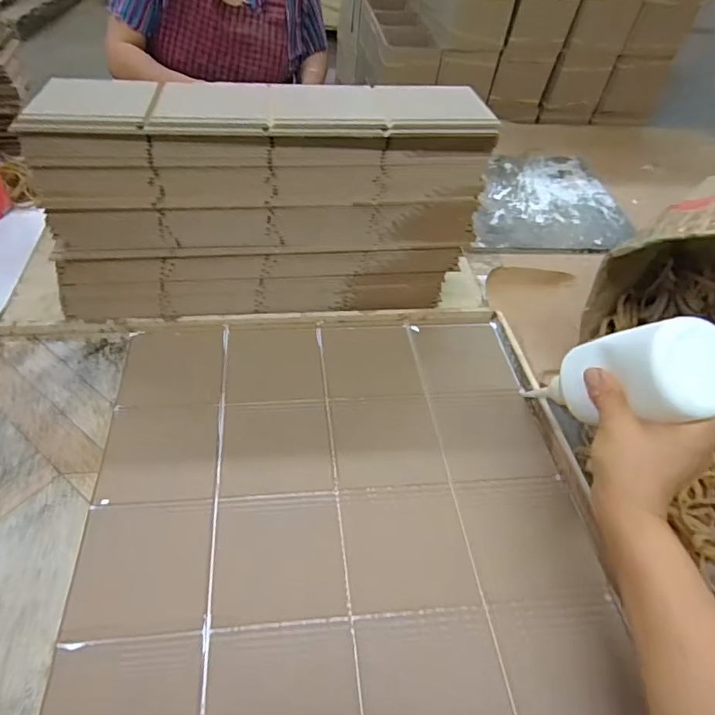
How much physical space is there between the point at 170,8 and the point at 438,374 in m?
0.913

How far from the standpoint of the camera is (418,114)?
522 mm

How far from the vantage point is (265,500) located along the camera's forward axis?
0.459 meters

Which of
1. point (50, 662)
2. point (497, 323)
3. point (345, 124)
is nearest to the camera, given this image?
point (50, 662)

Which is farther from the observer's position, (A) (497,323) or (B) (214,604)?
(A) (497,323)

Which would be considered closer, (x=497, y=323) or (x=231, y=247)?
(x=231, y=247)

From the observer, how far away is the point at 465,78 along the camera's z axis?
1.034 meters

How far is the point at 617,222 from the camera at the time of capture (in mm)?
844

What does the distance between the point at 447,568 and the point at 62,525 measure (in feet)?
1.088

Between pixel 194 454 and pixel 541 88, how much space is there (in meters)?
1.024

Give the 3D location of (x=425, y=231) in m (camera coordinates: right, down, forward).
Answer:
(0.074, -0.139, 0.565)

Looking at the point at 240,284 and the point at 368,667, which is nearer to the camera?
the point at 368,667

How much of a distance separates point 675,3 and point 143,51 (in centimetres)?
101.9

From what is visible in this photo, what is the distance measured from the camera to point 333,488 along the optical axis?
18.57 inches

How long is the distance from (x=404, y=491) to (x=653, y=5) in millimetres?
1051

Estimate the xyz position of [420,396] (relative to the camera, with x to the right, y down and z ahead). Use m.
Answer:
(0.068, 0.043, 0.561)

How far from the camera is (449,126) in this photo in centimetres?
48.8

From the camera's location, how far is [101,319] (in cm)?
58.4

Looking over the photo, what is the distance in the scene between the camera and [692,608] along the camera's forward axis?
31.7cm

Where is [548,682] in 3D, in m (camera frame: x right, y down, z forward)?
(0.139, 0.238, 0.378)

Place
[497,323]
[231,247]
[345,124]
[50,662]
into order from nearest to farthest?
[50,662] < [345,124] < [231,247] < [497,323]

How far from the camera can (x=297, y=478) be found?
0.477 m

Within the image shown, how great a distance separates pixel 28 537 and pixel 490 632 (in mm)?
387
